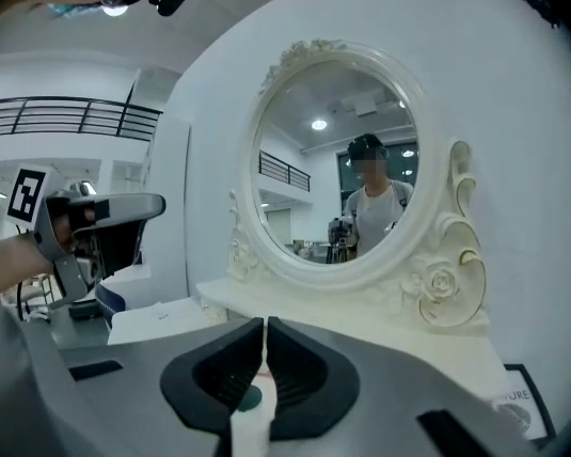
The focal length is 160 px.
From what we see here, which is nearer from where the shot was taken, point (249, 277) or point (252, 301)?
point (252, 301)

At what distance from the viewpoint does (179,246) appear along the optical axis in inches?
37.59

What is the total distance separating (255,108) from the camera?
465mm

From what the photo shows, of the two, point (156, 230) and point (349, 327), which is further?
point (156, 230)

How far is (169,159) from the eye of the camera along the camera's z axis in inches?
35.36

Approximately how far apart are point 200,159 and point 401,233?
102.6 cm

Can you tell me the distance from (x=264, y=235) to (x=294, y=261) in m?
0.119

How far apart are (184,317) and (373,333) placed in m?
0.512

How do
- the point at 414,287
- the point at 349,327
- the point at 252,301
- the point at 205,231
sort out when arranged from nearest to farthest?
the point at 414,287 → the point at 349,327 → the point at 252,301 → the point at 205,231

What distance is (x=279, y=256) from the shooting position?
40.8 centimetres

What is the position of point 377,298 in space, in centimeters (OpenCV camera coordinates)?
(17.6, 12.9, 27.1)

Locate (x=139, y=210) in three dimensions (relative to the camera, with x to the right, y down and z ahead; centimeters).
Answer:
(-15.3, -2.1, 13.1)

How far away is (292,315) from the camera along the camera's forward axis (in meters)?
0.317

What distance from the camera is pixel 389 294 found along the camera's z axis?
25.8 centimetres

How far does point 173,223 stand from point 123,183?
3.401 meters

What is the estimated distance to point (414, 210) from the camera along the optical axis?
0.228 metres

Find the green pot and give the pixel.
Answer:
[249, 399]

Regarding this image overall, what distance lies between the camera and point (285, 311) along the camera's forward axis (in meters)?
0.336
